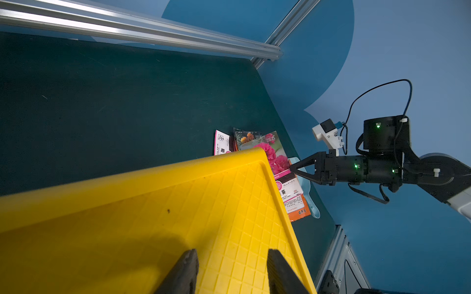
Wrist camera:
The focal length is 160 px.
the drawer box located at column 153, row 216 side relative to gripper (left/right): left
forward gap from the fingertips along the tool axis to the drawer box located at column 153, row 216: 6 mm
